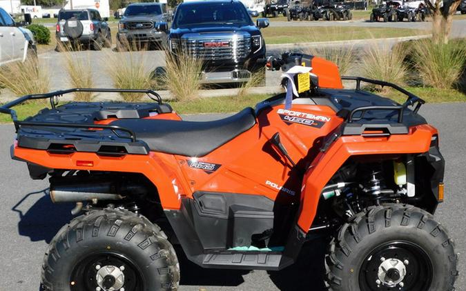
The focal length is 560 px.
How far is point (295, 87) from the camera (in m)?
3.500
